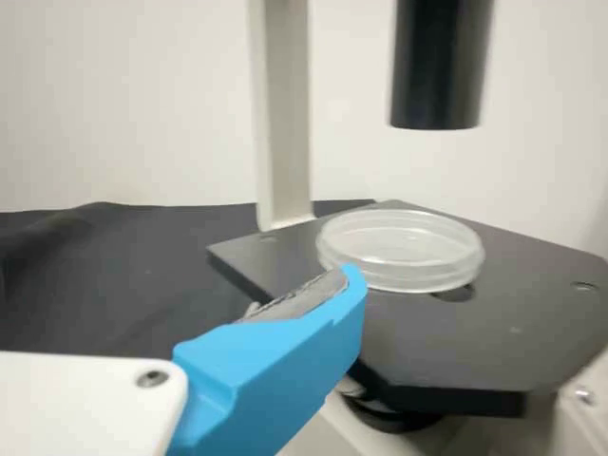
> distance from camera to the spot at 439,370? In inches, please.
5.7 in
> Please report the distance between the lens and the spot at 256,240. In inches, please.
10.0 in
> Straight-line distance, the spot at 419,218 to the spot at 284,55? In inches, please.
5.6 in
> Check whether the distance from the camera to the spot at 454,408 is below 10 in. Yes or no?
Yes
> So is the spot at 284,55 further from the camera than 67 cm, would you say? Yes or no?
No
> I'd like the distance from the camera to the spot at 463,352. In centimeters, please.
15.4 cm
